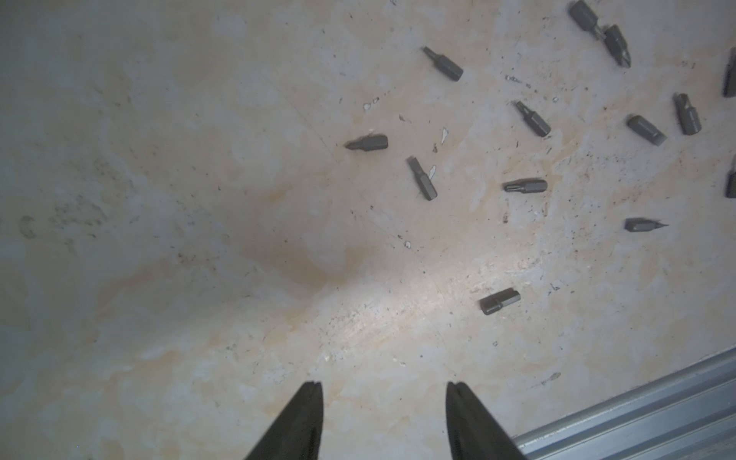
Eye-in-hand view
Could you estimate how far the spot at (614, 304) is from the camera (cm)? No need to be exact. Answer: 18
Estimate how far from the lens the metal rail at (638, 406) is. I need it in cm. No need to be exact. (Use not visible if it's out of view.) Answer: 19
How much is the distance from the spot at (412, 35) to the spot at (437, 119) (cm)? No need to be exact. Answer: 4
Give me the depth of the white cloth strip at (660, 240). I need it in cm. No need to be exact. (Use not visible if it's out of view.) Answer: not visible
